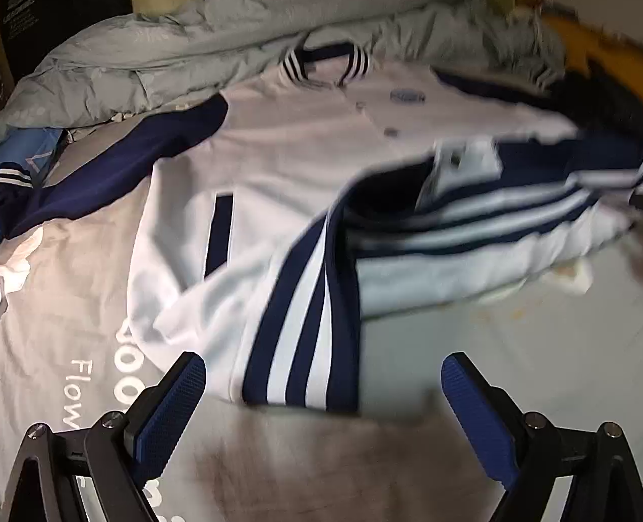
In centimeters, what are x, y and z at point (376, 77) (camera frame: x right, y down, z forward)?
(10.8, -36.3, 53.0)

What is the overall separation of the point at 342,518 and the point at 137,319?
0.176m

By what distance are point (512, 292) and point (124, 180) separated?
0.439 m

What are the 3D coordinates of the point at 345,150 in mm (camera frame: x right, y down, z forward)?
(28, -130, 349)

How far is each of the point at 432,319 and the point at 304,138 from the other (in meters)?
0.296

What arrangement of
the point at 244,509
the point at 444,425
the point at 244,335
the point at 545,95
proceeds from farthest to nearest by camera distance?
1. the point at 545,95
2. the point at 244,335
3. the point at 444,425
4. the point at 244,509

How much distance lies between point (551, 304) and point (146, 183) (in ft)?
1.447

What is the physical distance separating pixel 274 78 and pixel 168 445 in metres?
0.633

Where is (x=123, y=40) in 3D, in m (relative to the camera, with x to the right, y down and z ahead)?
(-0.439, -0.494, 0.449)

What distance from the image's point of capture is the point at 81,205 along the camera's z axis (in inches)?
12.48

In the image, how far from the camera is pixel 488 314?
18.4 cm

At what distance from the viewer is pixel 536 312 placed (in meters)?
0.177

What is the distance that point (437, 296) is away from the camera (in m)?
0.195

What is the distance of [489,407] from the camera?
72 mm

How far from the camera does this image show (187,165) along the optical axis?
362 mm

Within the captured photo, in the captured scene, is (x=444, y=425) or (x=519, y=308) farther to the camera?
(x=519, y=308)

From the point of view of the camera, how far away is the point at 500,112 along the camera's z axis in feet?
1.324

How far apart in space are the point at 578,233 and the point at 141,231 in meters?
0.390

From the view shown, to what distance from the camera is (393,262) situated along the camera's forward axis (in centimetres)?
20.5

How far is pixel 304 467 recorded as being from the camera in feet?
0.443

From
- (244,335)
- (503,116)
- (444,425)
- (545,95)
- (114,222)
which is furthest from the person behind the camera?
(545,95)

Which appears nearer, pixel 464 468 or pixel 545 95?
pixel 464 468

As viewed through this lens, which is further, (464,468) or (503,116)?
(503,116)
